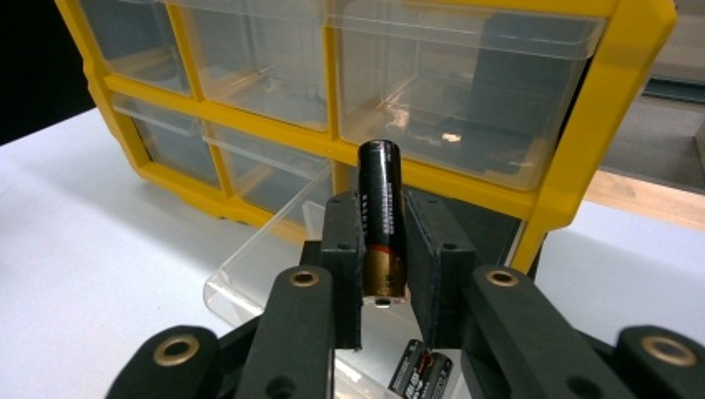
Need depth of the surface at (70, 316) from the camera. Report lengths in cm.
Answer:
27.0 centimetres
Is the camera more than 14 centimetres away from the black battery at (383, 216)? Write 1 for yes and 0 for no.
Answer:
0
